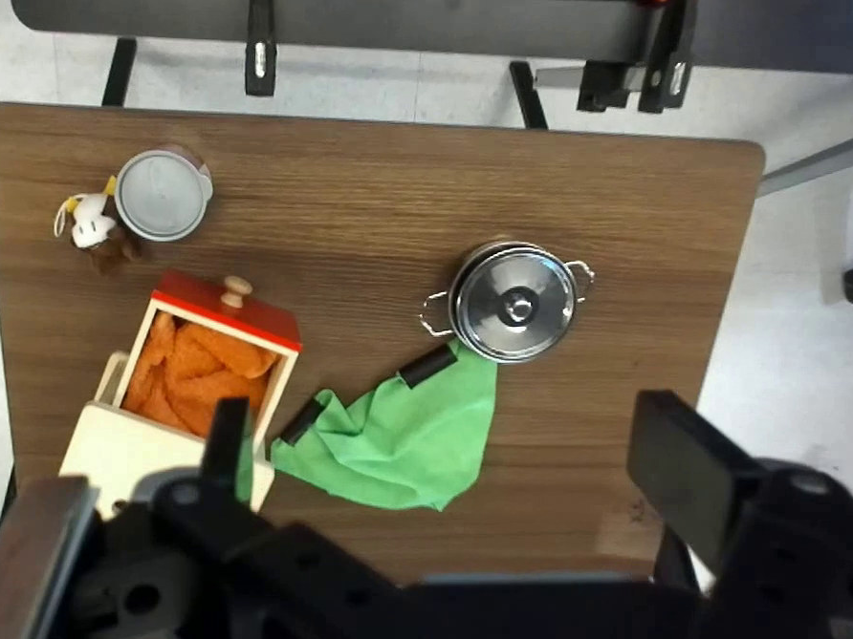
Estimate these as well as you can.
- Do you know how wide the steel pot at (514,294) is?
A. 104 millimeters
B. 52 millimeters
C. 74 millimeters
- A
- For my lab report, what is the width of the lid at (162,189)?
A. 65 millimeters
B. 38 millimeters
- A
